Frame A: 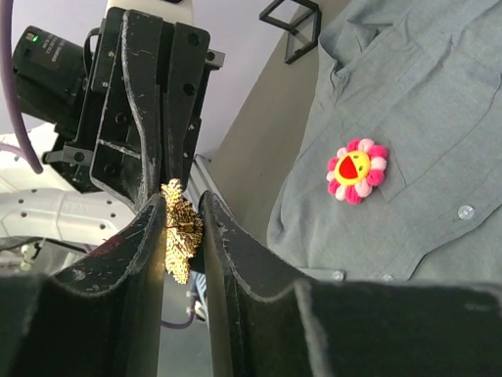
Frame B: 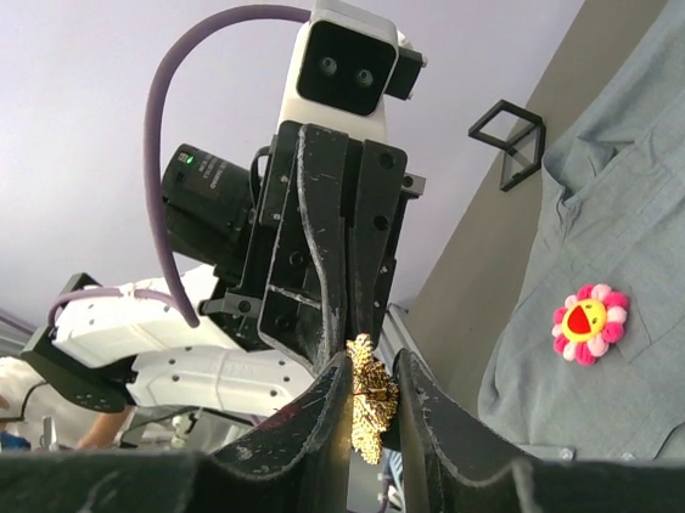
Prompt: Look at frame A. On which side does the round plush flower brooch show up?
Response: right

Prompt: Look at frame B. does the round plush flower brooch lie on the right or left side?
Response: right

